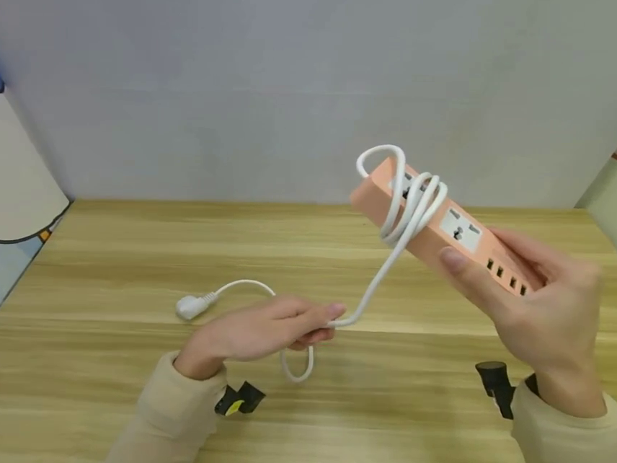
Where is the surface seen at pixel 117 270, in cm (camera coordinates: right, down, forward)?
(-31.9, 7.3, 58.9)

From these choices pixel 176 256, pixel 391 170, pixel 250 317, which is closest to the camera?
pixel 391 170

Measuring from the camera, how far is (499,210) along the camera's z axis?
0.720m

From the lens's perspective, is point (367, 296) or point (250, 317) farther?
point (250, 317)

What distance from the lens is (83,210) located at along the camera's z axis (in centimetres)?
70.1

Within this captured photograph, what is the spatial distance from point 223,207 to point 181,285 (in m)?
0.209

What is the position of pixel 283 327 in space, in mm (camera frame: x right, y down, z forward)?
(-22, 93, 319)

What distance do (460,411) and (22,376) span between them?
1.873 ft

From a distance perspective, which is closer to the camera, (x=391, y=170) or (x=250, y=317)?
(x=391, y=170)

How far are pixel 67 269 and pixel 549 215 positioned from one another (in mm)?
848

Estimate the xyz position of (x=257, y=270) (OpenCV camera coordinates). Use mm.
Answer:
(-84, 71, 600)

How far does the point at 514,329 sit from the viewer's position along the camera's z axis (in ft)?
0.823

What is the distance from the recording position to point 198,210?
2.327 ft

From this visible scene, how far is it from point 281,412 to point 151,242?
384 mm

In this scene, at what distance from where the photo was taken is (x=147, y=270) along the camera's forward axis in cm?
59.2

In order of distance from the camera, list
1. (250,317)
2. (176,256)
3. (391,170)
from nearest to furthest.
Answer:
(391,170), (250,317), (176,256)

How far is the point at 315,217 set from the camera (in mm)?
706

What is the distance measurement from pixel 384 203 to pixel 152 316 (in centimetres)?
41.7

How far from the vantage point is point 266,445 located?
16.39 inches

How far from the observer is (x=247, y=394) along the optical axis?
36.5 centimetres

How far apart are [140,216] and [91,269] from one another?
0.480 feet

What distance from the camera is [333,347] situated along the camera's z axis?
19.50 inches

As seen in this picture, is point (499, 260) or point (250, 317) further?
point (250, 317)
